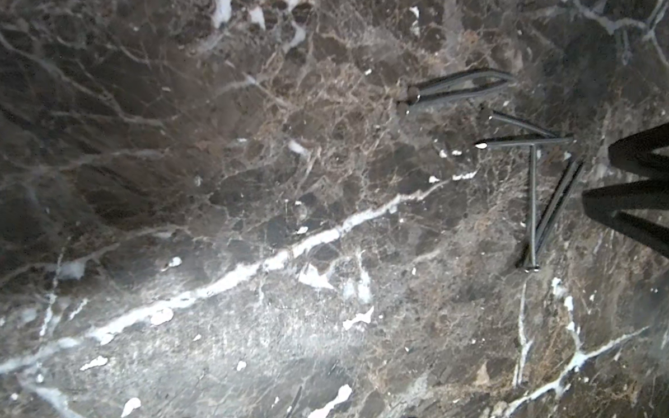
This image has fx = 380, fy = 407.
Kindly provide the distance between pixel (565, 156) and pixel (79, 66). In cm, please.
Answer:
26cm.
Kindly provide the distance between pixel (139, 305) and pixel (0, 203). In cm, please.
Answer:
5cm.
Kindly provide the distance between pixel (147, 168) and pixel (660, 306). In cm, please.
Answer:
43cm.
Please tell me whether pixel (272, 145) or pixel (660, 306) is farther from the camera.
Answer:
Pixel (660, 306).
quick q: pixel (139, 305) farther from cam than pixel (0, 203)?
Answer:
Yes.
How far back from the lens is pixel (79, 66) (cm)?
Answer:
12cm.
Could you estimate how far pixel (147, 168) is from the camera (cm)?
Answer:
13cm.
